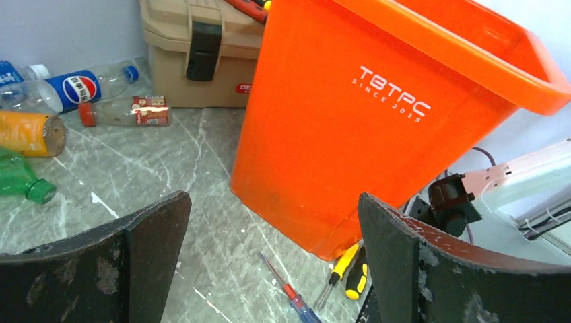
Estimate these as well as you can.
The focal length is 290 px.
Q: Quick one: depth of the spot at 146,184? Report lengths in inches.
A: 18.8in.
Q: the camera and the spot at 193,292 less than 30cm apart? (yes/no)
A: No.
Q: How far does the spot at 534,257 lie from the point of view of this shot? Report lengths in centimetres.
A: 68.5cm.
